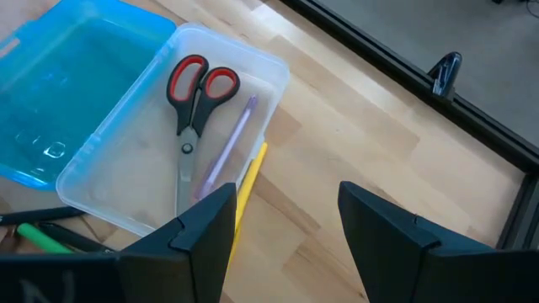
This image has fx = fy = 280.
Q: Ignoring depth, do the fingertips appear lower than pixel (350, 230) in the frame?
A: no
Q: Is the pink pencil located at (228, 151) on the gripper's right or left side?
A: left
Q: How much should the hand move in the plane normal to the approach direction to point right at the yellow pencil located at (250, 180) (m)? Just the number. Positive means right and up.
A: [-0.028, -0.067]
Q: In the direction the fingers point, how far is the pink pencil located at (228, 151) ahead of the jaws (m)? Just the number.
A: 0.170
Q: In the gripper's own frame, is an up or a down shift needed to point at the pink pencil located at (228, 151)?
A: down
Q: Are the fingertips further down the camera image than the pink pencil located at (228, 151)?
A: yes
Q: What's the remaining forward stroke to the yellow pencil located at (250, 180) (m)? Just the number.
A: 0.149
